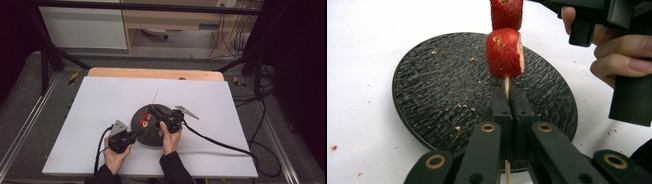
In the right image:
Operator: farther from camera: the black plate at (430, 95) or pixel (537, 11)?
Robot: The more distant is pixel (537, 11).
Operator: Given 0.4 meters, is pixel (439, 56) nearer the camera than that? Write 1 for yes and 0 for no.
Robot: 1
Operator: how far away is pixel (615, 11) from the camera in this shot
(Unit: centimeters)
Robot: Looks like 10.5 centimeters.
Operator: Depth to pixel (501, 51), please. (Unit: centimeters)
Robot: Approximately 8.9 centimeters.
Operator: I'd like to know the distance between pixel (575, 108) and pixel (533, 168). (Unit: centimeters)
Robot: Roughly 14.6 centimeters.
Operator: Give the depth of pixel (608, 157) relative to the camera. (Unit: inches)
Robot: 2.3 inches from the camera.
